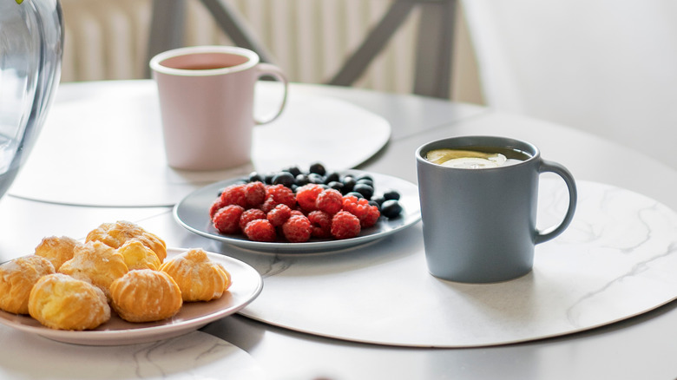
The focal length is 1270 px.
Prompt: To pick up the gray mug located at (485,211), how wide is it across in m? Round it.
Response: 0.10 metres.

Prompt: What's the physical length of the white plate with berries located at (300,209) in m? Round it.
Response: 0.17 metres.

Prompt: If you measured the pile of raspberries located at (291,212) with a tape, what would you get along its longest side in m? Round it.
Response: 0.12 metres.

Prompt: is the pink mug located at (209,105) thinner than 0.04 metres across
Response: No.

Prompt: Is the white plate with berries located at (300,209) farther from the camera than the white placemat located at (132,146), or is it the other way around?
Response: The white placemat.

